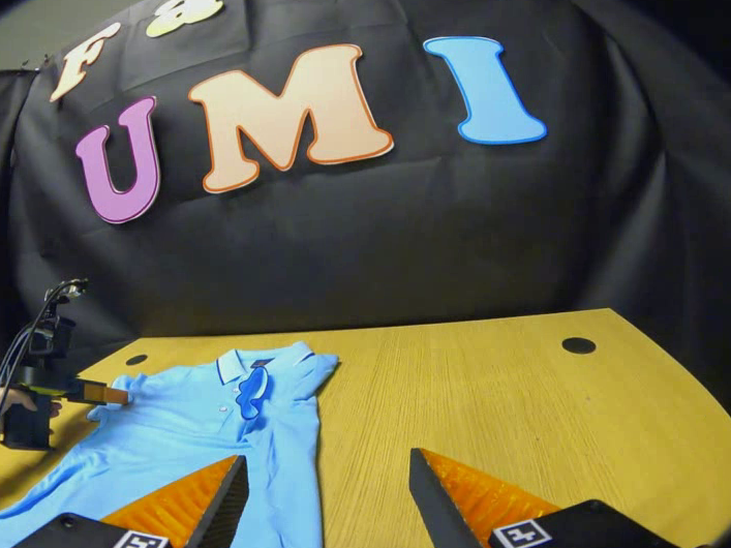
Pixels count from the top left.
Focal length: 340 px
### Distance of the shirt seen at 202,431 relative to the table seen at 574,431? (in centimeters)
41.6 cm.

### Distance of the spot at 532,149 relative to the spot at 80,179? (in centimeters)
98.5 cm.

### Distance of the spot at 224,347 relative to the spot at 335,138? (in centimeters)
48.6 cm.

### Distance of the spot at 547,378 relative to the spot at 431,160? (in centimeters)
41.5 cm.

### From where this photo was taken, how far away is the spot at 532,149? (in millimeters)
497 mm.

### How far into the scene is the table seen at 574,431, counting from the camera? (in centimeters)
25.0 cm.

